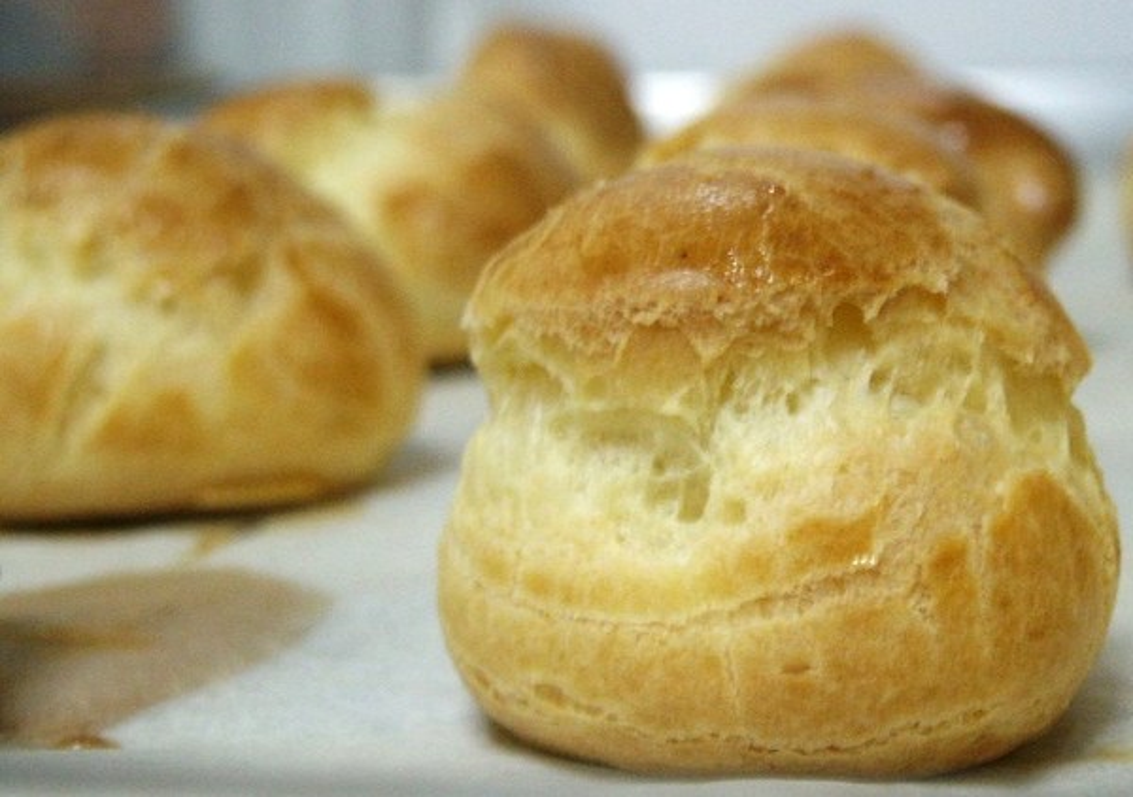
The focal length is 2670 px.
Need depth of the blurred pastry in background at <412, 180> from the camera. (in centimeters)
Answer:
41.7
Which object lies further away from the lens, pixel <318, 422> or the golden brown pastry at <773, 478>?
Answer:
pixel <318, 422>
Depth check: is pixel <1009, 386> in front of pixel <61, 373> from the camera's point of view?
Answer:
yes
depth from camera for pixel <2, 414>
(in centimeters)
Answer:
32.3
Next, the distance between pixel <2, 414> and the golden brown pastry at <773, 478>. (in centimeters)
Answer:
12.0
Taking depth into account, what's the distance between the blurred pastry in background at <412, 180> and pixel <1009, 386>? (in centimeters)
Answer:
18.4
